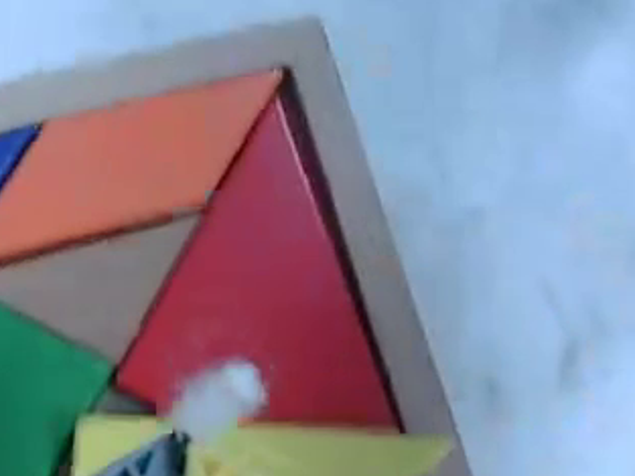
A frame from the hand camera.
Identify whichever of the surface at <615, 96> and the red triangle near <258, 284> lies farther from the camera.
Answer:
It would be the surface at <615, 96>.
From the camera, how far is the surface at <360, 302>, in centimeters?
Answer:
Estimated at 18.1 cm.
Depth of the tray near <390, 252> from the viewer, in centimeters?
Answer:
I'd estimate 18.5 cm.
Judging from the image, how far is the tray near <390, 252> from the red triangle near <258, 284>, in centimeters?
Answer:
Roughly 2.8 cm in a straight line.
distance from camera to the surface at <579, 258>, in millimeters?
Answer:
201 mm, roughly.
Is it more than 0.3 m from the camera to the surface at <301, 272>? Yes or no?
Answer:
No
